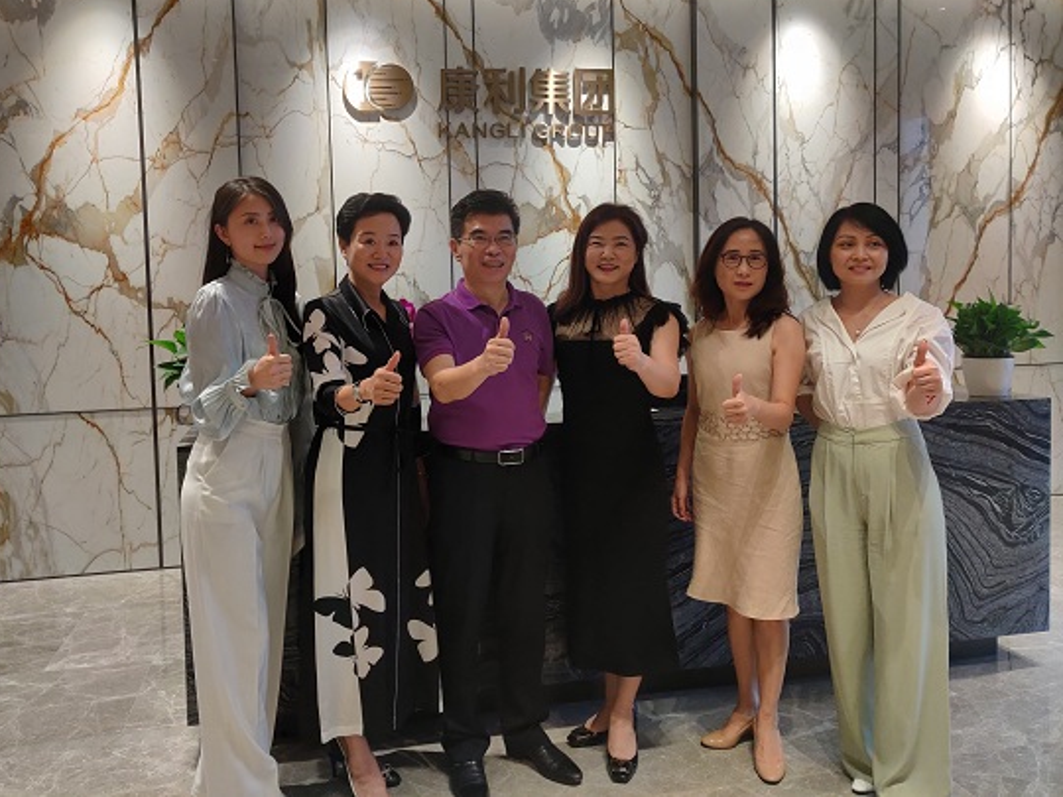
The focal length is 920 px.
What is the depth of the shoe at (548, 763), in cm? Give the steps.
Edge pixels: (506, 743), (581, 784)
Actual size across the line of sight ≈ 25.5 cm
Size in the image = √((581 - 506)² + (784 - 743)²) = 85 px
Distance = focal length × actual size / size in the image = 920 × 25.5 / 85 = 276.0 cm
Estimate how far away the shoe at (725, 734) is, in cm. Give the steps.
Edge pixels: (709, 750), (753, 717)
Actual size across the line of sight ≈ 17.0 cm
Size in the image = √((753 - 709)² + (750 - 717)²) = 55 px
Distance = focal length × actual size / size in the image = 920 × 17.0 / 55 = 284.4 cm
